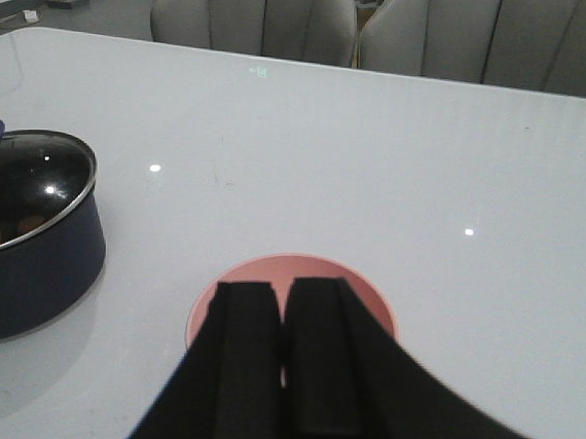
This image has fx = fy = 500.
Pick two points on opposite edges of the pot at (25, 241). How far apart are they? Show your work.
Physical size ~ 17.5 cm
Edge pixels: (24, 131), (24, 330)
Size in pixels = 330 - 131 = 199 px
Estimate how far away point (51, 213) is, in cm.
37.0
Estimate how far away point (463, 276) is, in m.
0.444
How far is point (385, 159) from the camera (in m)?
0.610
